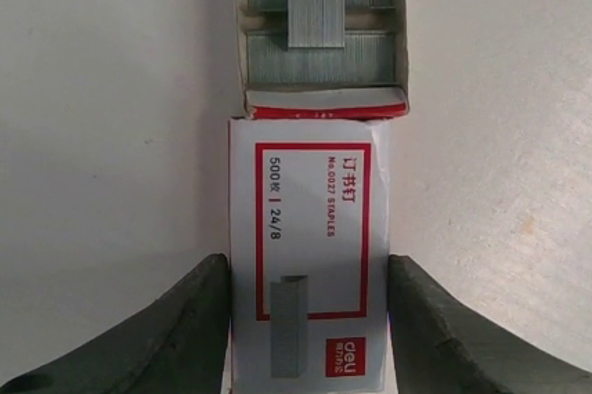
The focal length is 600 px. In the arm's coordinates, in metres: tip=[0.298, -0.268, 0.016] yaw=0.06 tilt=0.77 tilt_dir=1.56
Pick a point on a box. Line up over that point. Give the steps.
Box: at (309, 165)
Spot straight below the gripper: (307, 270)
Error right in the picture ≈ 0.000 m
Error up in the picture ≈ 0.027 m
Picture right, in the arm's axes = (cos(yaw), sin(yaw)) = (cos(0.06), sin(0.06)) = (0.998, 0.060)
Picture up, in the arm's axes = (-sin(yaw), cos(yaw)) = (-0.060, 0.998)
Move = error right × picture right + error up × picture up = 0.000 × (0.998, 0.060) + 0.027 × (-0.060, 0.998) = (-0.002, 0.027) m
Goal = tip + move = (0.298, -0.268) + (-0.002, 0.027) = (0.296, -0.241) m
Length of the move = √((-0.002)² + 0.027²) = 0.027 m
Lined up before moving (within 0.02 m)? 0.027 ≥ 0.02, so no
